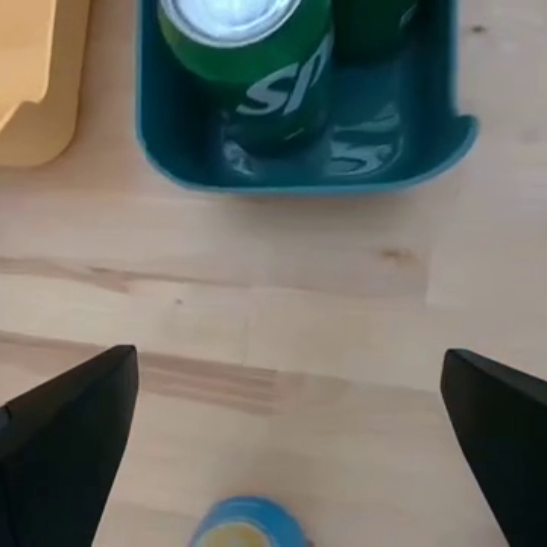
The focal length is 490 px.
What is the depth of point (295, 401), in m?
0.281
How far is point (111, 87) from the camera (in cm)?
30.2
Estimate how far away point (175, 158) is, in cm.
23.5
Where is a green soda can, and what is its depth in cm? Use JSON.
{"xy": [254, 44], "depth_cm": 16.4}
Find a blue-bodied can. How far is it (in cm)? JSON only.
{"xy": [248, 521], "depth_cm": 24.5}
